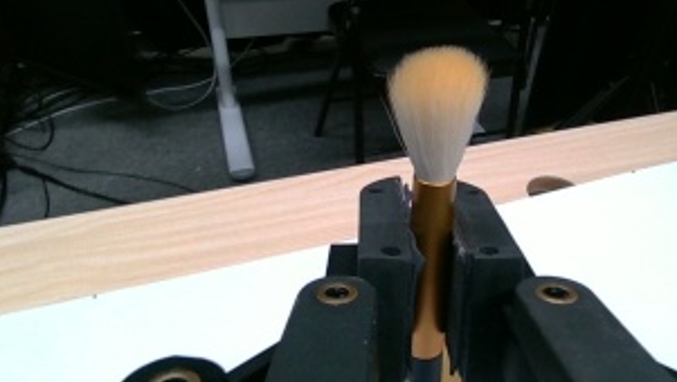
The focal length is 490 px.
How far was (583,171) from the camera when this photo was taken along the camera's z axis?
0.416 m

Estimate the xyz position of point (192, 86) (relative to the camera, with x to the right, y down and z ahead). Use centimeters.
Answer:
(-50.7, -36.5, 178.9)

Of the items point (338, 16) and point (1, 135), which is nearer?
point (338, 16)

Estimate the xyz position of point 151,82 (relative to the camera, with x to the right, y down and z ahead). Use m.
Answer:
(-0.656, -0.385, 1.823)

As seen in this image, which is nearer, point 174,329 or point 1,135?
point 174,329

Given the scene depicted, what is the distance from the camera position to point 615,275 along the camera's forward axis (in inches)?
11.78

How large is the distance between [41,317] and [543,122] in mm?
1376

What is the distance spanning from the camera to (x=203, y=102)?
1.711 meters

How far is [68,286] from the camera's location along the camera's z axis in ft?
1.058

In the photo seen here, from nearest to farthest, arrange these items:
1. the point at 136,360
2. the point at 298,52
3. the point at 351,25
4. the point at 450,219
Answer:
1. the point at 450,219
2. the point at 136,360
3. the point at 351,25
4. the point at 298,52

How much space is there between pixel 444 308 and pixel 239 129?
1448mm

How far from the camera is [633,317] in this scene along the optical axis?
27.3 centimetres

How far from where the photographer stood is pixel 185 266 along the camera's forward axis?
1.094 ft

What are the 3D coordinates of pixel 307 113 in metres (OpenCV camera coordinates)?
(-0.099, -0.253, 1.638)

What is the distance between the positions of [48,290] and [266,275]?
0.455ft

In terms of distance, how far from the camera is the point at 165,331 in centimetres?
27.3

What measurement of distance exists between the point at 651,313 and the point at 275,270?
233 millimetres

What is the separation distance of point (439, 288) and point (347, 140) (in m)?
1.429

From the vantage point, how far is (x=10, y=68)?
1612 millimetres

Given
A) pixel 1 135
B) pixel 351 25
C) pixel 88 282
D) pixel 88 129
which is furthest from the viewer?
pixel 88 129

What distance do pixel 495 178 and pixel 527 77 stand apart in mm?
1008

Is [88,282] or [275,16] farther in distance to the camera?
[275,16]

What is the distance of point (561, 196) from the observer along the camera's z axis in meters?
0.359
